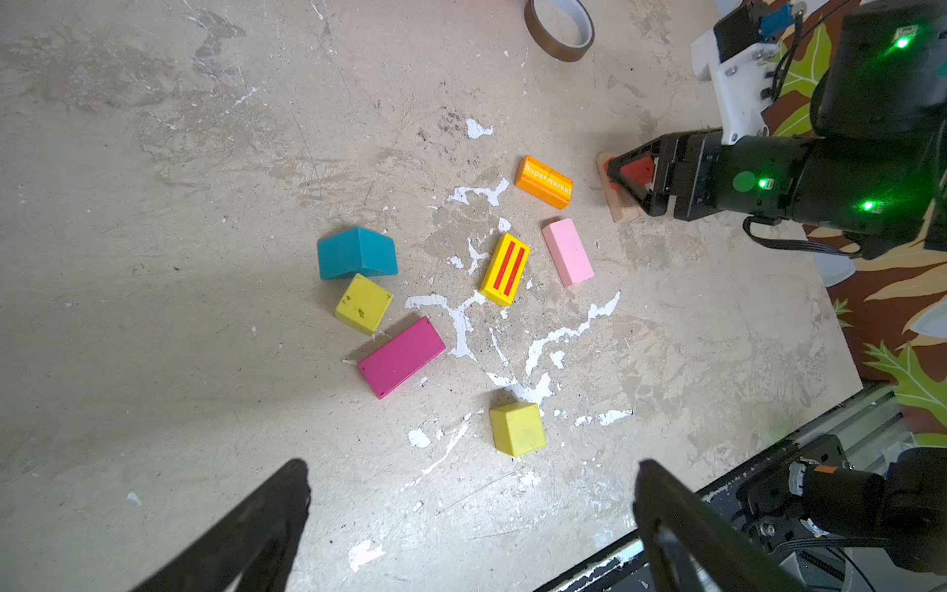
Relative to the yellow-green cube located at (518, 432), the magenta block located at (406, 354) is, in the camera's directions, 8.3 centimeters left, 5.5 centimeters up and 0.2 centimeters back.
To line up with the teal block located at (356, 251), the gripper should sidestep left.
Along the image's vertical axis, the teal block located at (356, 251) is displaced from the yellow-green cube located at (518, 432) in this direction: up.
